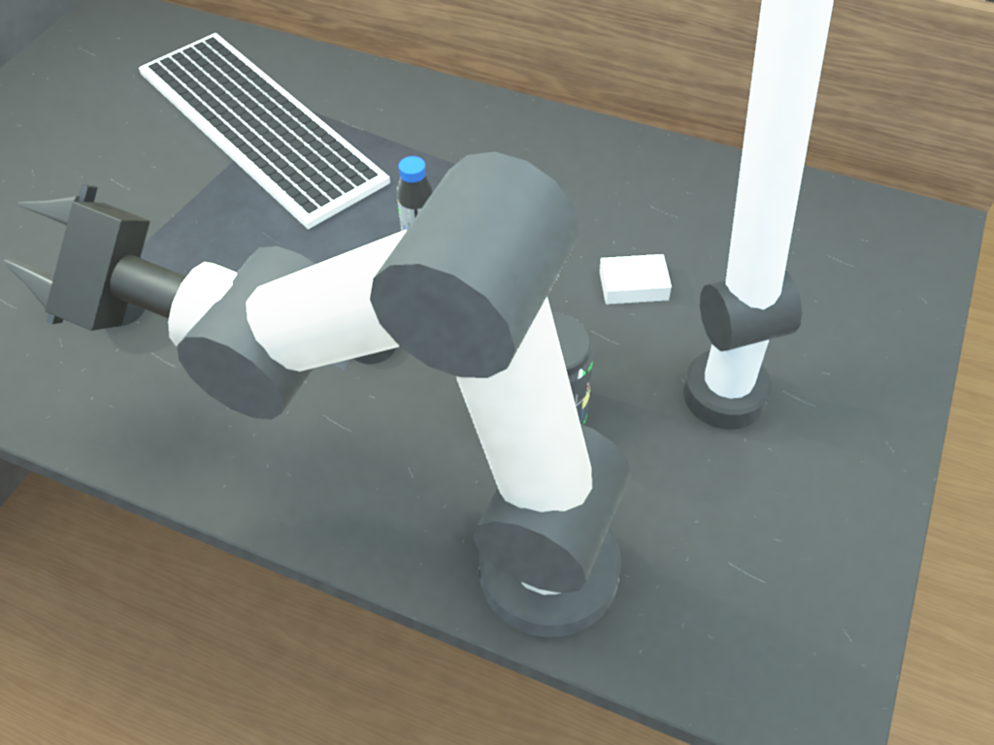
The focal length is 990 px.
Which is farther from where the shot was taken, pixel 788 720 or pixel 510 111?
pixel 510 111

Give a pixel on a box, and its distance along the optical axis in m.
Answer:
(635, 279), 1.164 m

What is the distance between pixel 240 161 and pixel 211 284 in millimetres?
535

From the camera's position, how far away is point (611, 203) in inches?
50.40

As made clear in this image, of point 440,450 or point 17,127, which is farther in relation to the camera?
point 17,127

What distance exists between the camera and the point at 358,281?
69.1 cm

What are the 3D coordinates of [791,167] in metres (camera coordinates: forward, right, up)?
(0.833, 0.248, 0.173)

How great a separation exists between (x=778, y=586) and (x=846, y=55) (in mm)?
689

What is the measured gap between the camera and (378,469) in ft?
3.404

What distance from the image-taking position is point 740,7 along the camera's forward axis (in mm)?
1249

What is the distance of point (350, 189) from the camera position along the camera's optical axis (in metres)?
1.277

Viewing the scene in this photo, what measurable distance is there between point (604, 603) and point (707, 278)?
1.516 feet

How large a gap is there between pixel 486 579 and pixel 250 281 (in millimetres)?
346

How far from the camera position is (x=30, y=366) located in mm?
1127

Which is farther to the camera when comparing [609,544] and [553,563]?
[609,544]

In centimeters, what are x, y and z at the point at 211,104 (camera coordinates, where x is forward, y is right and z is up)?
(138.7, -40.1, 37.6)

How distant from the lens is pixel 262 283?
82.9cm

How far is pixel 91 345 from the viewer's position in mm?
1144
